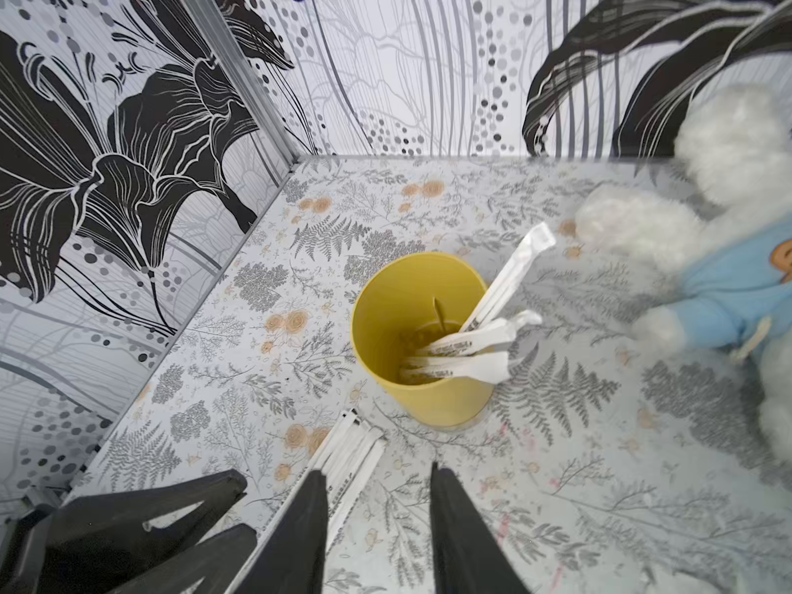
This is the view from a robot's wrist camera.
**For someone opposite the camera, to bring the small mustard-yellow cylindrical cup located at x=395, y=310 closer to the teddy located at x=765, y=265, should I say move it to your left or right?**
left

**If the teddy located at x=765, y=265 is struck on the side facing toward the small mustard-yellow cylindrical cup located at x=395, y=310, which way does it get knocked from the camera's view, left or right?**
right

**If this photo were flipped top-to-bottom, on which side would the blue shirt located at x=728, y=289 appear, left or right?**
right

